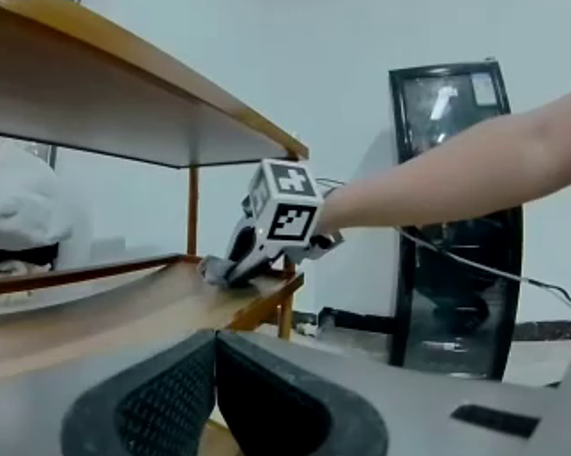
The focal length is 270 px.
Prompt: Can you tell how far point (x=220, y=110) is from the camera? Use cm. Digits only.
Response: 20.5

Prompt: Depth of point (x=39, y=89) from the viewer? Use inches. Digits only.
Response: 4.7

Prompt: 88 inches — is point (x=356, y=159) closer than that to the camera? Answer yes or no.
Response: Yes

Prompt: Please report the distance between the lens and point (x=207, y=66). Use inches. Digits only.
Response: 32.5

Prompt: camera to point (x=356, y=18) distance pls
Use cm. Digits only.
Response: 121.4

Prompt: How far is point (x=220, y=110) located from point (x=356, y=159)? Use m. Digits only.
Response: 1.158

